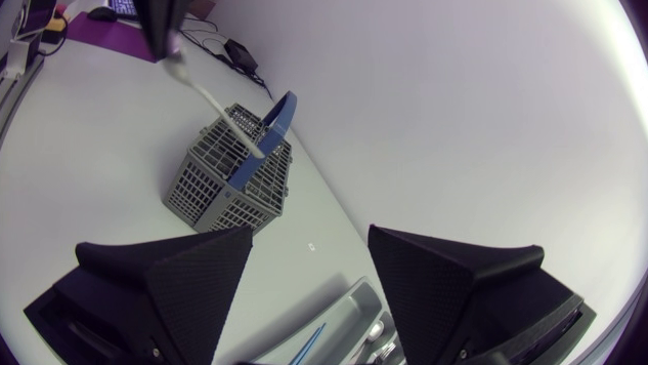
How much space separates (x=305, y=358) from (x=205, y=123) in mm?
534

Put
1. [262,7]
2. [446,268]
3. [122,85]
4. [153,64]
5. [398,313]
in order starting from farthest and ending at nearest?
[262,7] > [153,64] > [122,85] > [398,313] > [446,268]

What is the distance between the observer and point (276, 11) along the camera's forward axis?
1.019 m

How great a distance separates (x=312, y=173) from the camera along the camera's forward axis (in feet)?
2.555

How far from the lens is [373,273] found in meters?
0.632

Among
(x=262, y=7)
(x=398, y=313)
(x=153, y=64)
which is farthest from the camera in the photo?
(x=262, y=7)

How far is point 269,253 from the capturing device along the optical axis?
40.2 cm

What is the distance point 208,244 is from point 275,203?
9.56 inches

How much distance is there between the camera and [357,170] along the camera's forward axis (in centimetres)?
76.2

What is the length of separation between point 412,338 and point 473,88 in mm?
730

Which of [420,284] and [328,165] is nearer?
[420,284]

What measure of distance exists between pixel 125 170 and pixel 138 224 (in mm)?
94

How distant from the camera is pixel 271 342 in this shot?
0.275 m

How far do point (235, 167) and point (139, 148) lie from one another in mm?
202

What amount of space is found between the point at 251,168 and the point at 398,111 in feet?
1.915

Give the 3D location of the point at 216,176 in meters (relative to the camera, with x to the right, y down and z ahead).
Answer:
(-0.126, -0.006, 0.254)

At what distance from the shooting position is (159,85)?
432mm

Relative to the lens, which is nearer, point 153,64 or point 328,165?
point 153,64

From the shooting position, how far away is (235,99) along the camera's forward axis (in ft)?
2.316

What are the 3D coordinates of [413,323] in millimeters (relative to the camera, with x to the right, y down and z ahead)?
(33, 52, 70)

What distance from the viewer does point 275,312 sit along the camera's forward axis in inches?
12.68

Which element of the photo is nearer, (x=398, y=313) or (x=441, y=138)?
(x=398, y=313)

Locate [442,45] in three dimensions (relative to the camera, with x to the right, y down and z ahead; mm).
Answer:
(402, -445, 601)
